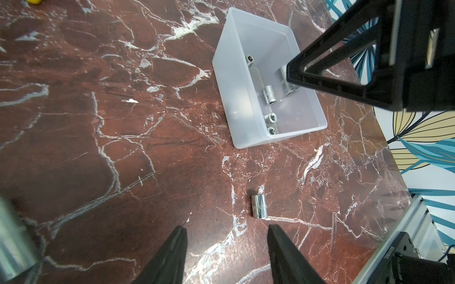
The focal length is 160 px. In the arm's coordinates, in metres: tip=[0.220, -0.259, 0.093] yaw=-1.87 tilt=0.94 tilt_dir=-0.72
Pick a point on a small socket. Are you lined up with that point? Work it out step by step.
Small socket: at (270, 117)
Where the gripper would land, going straight down: (187, 220)
Offset right in the image ≈ 0.112 m
Offset up in the image ≈ 0.131 m
Image right, in the arm's axes = (cos(yaw), sin(yaw)) = (cos(-1.87), sin(-1.87)) = (-0.295, -0.956)
Image up, in the arm's axes = (-sin(yaw), cos(yaw)) = (0.956, -0.295)
Move = offset right * image right + offset up * image up = 0.112 * (-0.295, -0.956) + 0.131 * (0.956, -0.295) = (0.092, -0.146) m
New position = tip + move = (0.220, -0.259) + (0.092, -0.146) = (0.312, -0.405) m
Distance to move = sqrt(0.092^2 + (-0.146)^2) = 0.173 m
Lined up (within 0.02 m)? 0.173 >= 0.02, so no
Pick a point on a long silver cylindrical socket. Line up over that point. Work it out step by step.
Long silver cylindrical socket: at (258, 199)
Where the gripper would land, going straight down: (187, 220)
Offset right in the image ≈ 0.082 m
Offset up in the image ≈ 0.020 m
Image right, in the arm's axes = (cos(yaw), sin(yaw)) = (cos(-1.87), sin(-1.87)) = (-0.295, -0.956)
Image up, in the arm's axes = (-sin(yaw), cos(yaw)) = (0.956, -0.295)
Move = offset right * image right + offset up * image up = 0.082 * (-0.295, -0.956) + 0.020 * (0.956, -0.295) = (-0.005, -0.084) m
New position = tip + move = (0.220, -0.259) + (-0.005, -0.084) = (0.215, -0.343) m
Distance to move = sqrt((-0.005)^2 + (-0.084)^2) = 0.084 m
Lined up already (within 0.02 m)? 0.084 >= 0.02, so no
